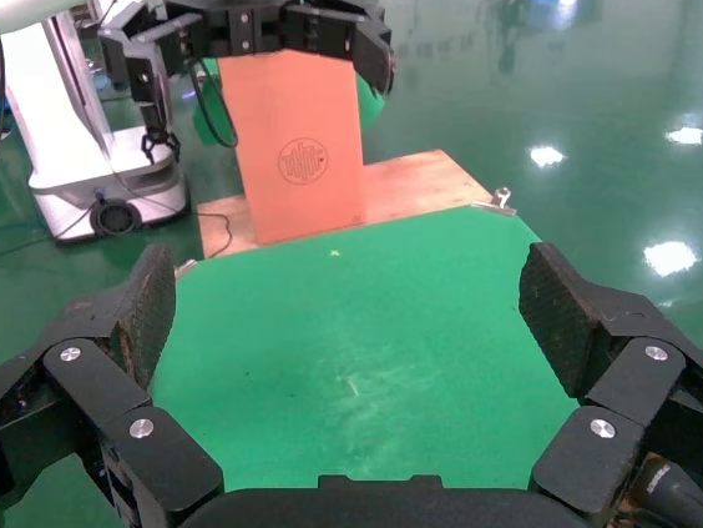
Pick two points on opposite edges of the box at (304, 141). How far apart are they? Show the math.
Actual size ~ 37.6 cm
Edge pixels: (237, 151), (359, 134)
Size in pixels = sqrt((359 - 237)**2 + (151 - 134)**2) = 123 px
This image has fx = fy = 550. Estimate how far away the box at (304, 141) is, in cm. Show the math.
Distance = focal length * actual size / size in pixels = 550 * 37.6 / 123 = 168.1 cm
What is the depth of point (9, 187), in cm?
280.2
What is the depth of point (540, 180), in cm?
182.4
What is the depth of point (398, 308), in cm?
75.1
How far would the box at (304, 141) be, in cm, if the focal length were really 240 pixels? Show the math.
Distance = focal length * actual size / size in pixels = 240 * 37.6 / 123 = 73.4 cm
